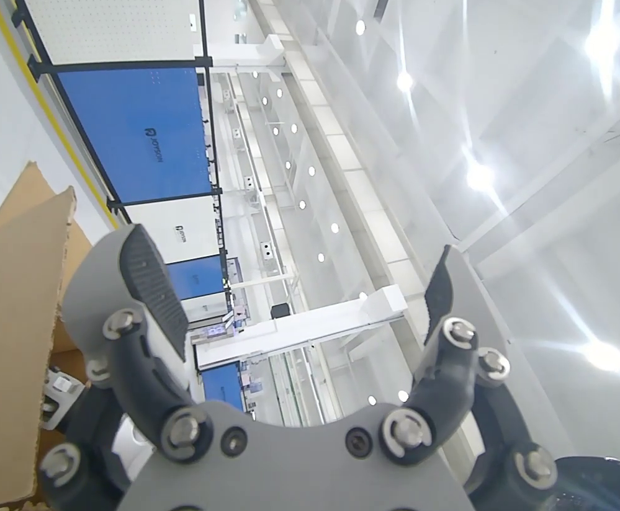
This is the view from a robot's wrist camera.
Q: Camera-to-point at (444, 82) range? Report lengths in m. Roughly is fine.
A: 4.5
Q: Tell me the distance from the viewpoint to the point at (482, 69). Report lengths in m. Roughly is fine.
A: 4.0
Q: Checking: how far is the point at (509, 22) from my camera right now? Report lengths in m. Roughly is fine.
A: 3.5
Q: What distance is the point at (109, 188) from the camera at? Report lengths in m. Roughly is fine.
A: 2.7
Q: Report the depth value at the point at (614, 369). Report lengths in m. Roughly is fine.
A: 3.4
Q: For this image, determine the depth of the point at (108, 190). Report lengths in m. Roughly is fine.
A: 2.7
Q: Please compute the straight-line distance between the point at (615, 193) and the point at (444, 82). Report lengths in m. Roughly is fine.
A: 2.8
